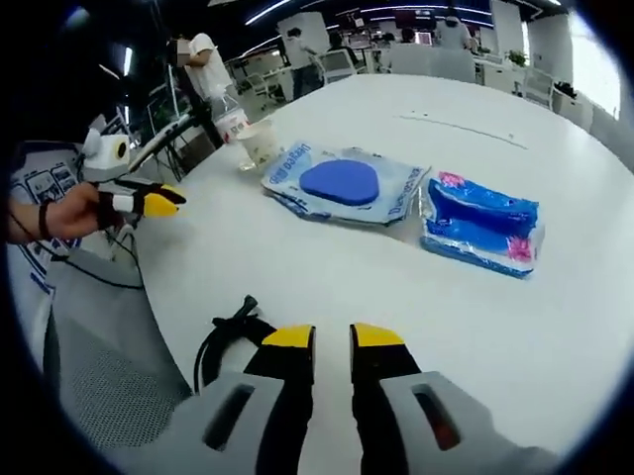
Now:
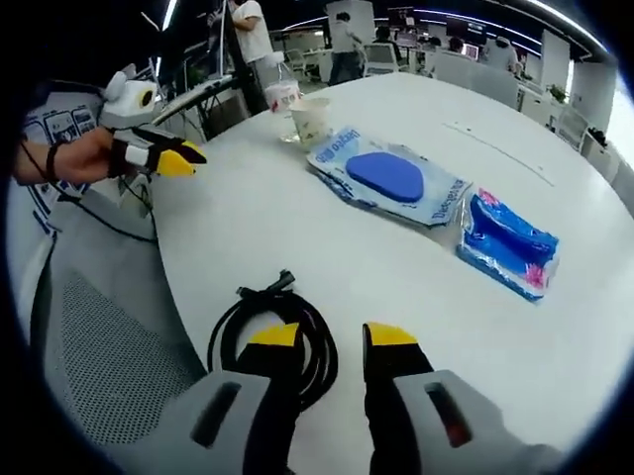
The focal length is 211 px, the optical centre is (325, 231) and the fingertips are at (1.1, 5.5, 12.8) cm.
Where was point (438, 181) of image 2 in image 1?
[395, 176]
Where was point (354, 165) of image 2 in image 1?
[307, 180]
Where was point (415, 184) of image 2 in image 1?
[370, 184]
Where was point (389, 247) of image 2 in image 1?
[348, 255]
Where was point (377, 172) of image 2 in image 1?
[331, 181]
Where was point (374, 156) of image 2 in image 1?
[327, 166]
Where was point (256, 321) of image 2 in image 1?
[233, 346]
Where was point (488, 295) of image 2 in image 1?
[467, 282]
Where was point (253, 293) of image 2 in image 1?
[223, 322]
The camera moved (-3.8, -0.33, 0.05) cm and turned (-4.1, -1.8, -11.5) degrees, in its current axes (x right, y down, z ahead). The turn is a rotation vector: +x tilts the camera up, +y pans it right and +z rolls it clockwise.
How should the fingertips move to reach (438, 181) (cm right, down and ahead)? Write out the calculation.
Match in image 1: (395, 176)
Lens distortion: too large to triangulate
Depth ≈ 23.6 cm
Right of the camera ≈ 14.4 cm
Down from the camera ≈ -6.4 cm
From the fingertips = (right, down, depth) - fingertips = (14.4, -6.4, 23.6) - (1.1, 5.5, 12.8) = (13.3, -11.9, 10.8) cm
Between the fingers? no
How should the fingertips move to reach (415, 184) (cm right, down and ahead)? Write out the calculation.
Match in image 1: (370, 184)
Lens distortion: too large to triangulate
Depth ≈ 23.6 cm
Right of the camera ≈ 11.0 cm
Down from the camera ≈ -5.8 cm
From the fingertips = (right, down, depth) - fingertips = (11.0, -5.8, 23.6) - (1.1, 5.5, 12.8) = (9.9, -11.3, 10.8) cm
Between the fingers? no
